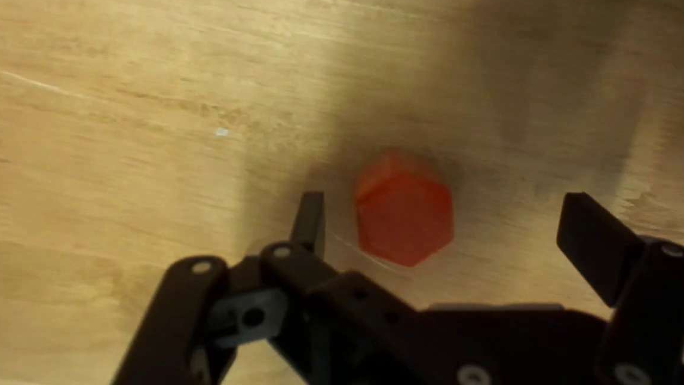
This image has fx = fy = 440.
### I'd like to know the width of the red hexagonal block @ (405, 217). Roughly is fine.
Around 3 cm.

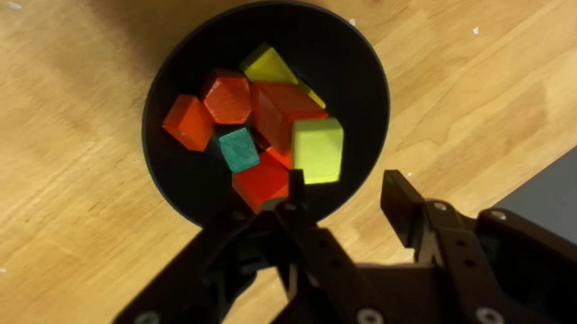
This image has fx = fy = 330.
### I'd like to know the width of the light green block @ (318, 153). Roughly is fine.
Around 3 cm.

